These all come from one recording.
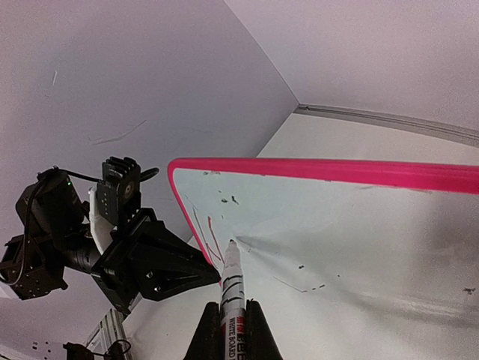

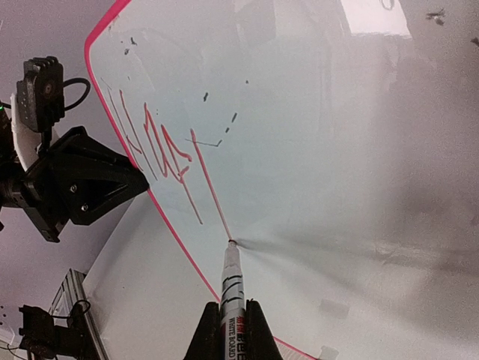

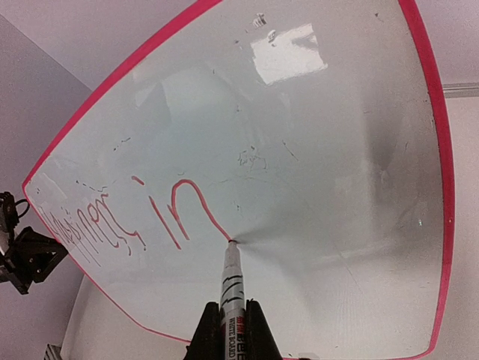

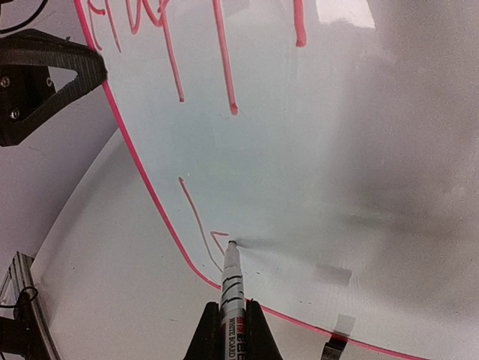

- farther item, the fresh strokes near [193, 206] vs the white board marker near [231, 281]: the fresh strokes
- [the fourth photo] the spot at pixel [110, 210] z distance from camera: 14.1 inches
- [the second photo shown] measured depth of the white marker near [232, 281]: 4.2 inches
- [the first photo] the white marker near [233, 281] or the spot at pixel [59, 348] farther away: the spot at pixel [59, 348]
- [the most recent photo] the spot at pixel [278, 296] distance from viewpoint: 6.3 inches
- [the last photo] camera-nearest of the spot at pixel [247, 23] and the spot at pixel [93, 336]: the spot at pixel [247, 23]
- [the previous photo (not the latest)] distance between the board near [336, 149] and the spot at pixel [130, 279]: 9.8 inches
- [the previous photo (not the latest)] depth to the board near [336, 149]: 3.8 inches
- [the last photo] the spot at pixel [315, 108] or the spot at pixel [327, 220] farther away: the spot at pixel [327, 220]
